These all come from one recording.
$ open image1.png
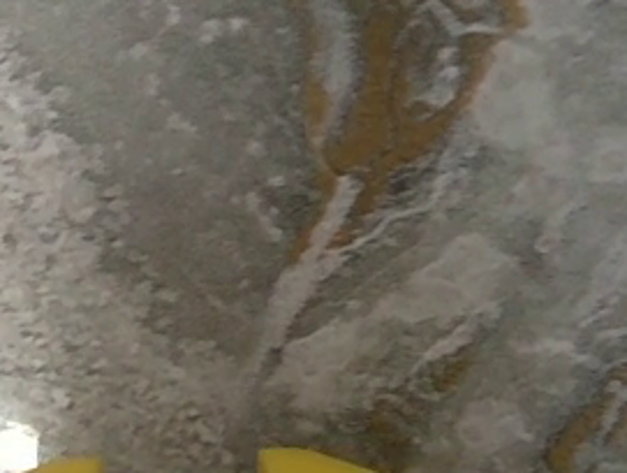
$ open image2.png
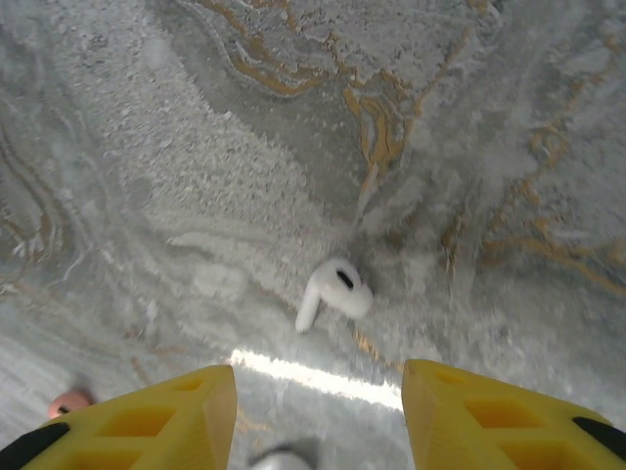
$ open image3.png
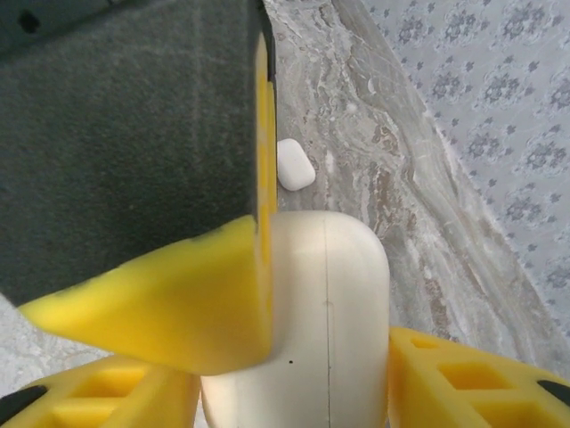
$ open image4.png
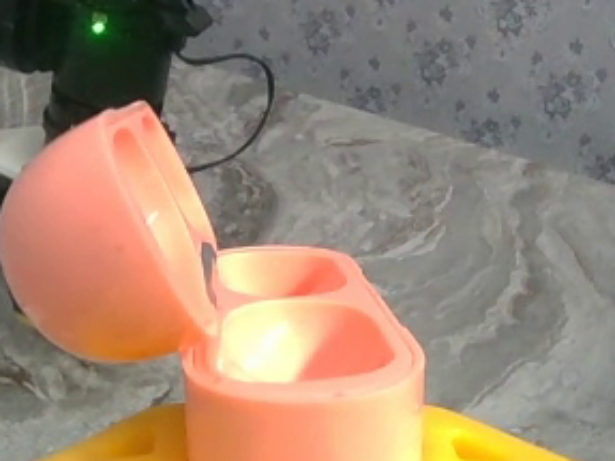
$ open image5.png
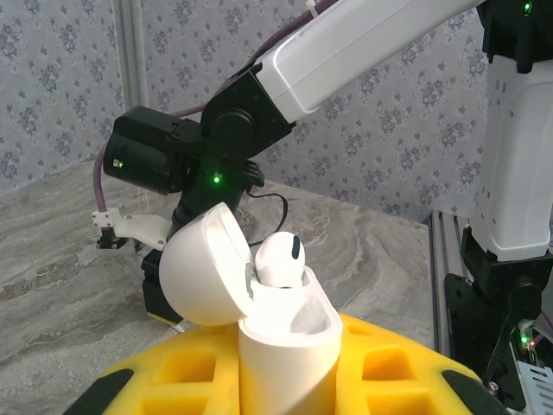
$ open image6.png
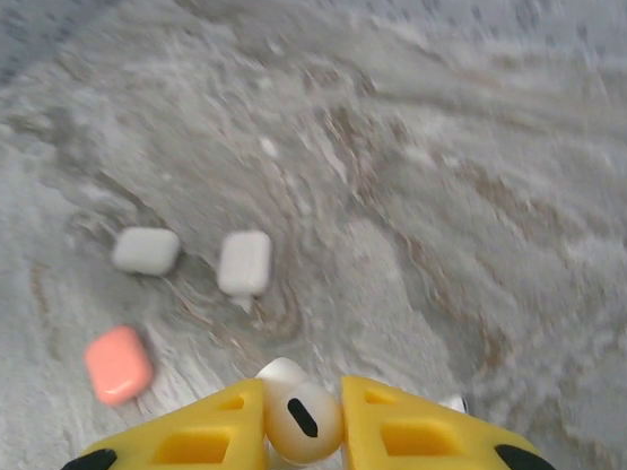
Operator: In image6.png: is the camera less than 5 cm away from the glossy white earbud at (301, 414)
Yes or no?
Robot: No.
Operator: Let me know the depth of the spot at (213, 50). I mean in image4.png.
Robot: 85.9 cm.
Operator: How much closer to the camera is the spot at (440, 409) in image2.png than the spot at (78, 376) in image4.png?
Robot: 40.6 cm.
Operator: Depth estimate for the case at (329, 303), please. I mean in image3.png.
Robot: 7.5 cm.
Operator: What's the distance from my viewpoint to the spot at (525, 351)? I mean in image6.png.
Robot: 32.0 cm.
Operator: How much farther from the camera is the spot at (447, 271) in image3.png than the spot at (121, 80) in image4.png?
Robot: 6.5 cm.
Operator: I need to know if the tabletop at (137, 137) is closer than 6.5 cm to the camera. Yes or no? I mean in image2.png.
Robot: No.
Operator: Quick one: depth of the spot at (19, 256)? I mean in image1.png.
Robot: 9.2 cm.
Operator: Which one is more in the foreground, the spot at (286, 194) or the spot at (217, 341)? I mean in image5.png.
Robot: The spot at (217, 341).
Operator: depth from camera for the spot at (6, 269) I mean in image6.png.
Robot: 42.8 cm.
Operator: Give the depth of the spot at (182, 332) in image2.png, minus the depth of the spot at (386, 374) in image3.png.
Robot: 8.3 cm.
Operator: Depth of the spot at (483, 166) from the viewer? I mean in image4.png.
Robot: 69.4 cm.
